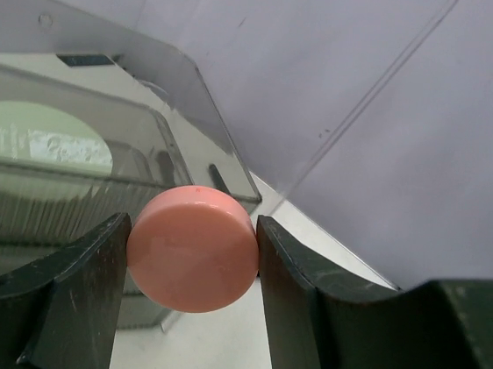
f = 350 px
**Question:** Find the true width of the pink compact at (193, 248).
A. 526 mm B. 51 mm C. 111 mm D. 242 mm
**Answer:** B

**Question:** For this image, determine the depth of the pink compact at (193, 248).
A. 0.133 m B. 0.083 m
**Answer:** A

